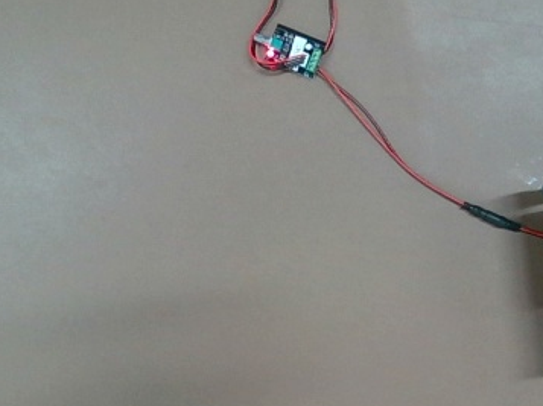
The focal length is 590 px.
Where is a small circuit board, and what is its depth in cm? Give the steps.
Pixel: (291, 44)
Edges: (269, 40), (318, 61)
Size in pixels = √((318 - 269)² + (61 - 40)²) = 53 px
Real size ≈ 4.9 cm
Depth = focal length · real size / size in pixels = 590 · 4.9 / 53 = 54.5 cm
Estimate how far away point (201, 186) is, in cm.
58.1
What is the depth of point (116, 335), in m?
0.611
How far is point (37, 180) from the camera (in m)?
0.587
